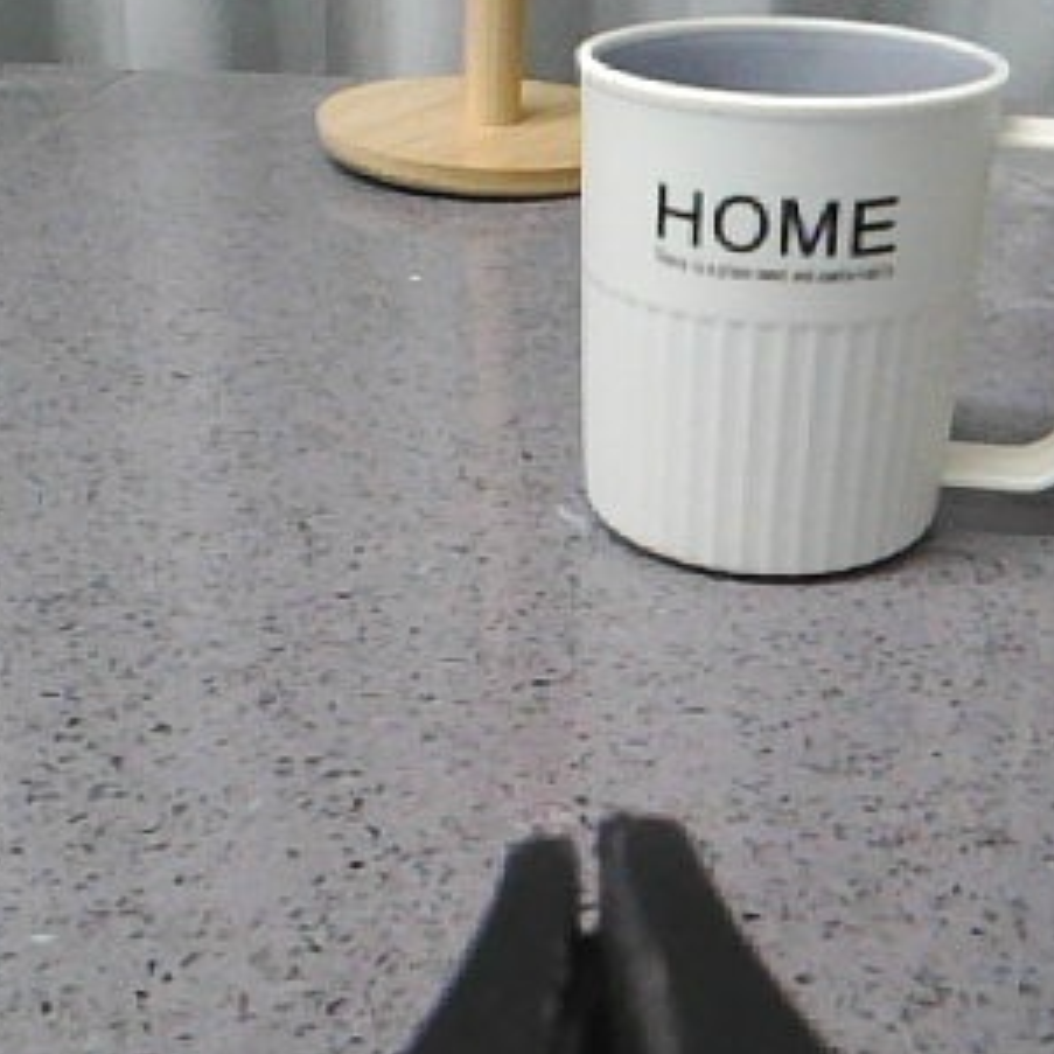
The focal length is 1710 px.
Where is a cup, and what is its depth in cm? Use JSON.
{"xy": [793, 292], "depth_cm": 30.4}
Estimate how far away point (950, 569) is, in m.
0.341
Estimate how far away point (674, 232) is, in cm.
30.5
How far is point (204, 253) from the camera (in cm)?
51.8
